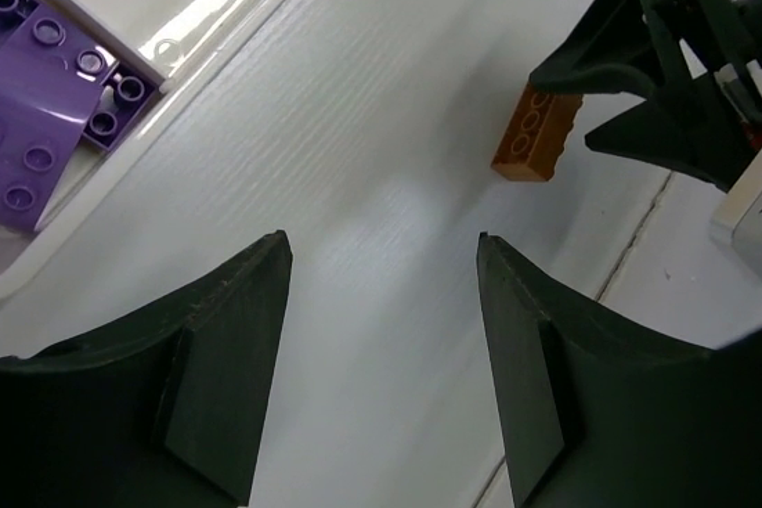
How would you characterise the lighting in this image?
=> The lighting is rather dim and uneven, with soft shadows across the pale surface and bright reflections near the upper left.
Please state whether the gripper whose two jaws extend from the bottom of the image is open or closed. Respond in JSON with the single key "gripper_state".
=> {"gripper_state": "open"}
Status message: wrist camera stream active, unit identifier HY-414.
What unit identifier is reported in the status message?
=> The reported unit identifier is HY-414.
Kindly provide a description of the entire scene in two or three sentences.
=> A pale, smooth surface fills most of the view, with a white tray holding purple toy bricks at the upper left. Two dark jaws extend from the lower corners with a gap between them, while another dark gripper is visible at the upper right beside a brown toy brick. Thin dark seam lines run across the surface on the right side.
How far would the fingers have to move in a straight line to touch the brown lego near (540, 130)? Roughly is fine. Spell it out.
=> one hundred eighty-two millimetres
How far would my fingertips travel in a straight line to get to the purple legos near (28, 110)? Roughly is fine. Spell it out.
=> one hundred twenty-four millimetres
